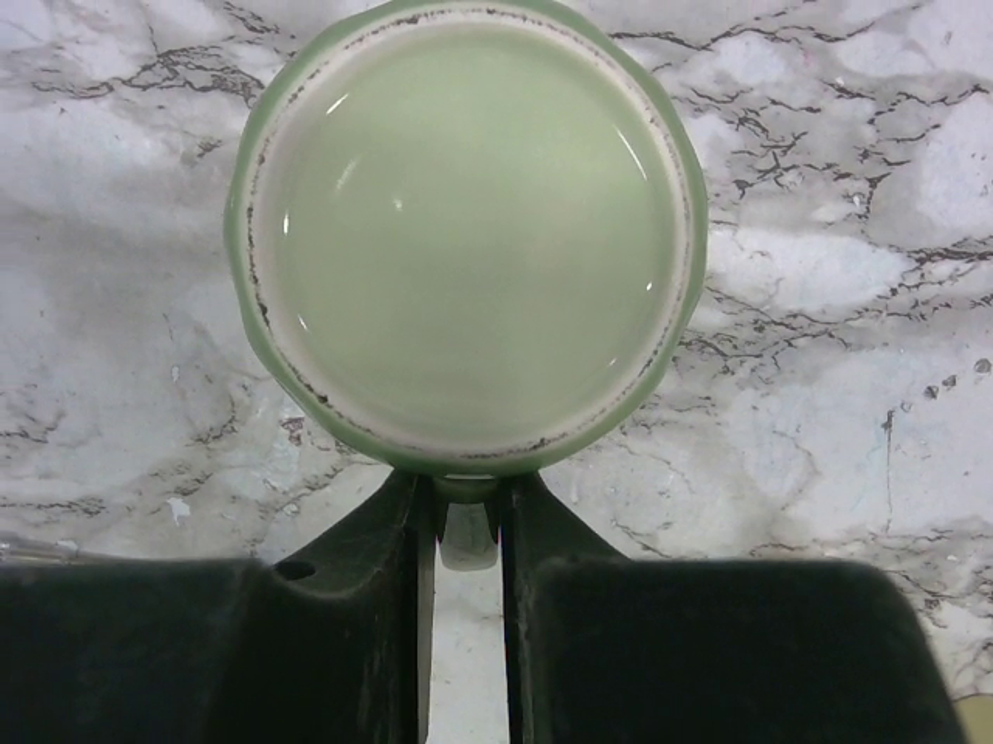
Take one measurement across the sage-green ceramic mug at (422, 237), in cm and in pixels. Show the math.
True size ≈ 7.5 cm
Edges: (225, 237), (705, 237)
Size in the image = 705 - 225 = 480 px
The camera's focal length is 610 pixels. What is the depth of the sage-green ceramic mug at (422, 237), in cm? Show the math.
Depth = focal length · true size / size in the image = 610 · 7.5 / 480 = 9.5 cm
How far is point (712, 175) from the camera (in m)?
0.182
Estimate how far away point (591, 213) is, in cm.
9.3
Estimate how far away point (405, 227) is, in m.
0.093
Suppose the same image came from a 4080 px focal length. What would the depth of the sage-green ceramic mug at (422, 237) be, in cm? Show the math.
Depth = focal length · true size / size in the image = 4080 · 7.5 / 480 = 63.8 cm
